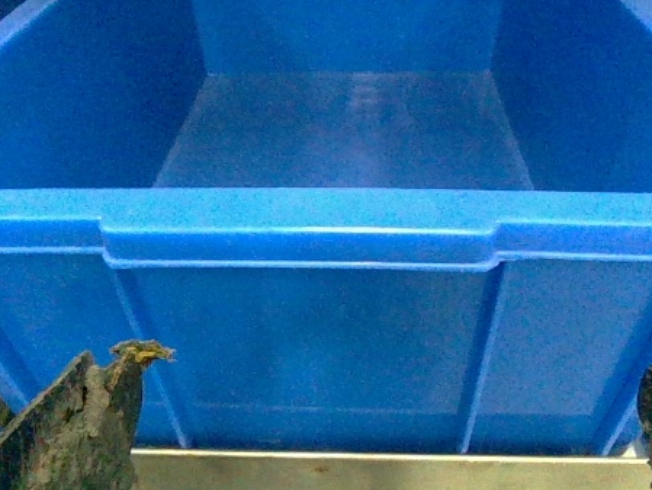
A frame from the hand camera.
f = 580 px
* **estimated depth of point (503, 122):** 54 cm
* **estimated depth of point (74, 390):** 8 cm
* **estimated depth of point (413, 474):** 27 cm
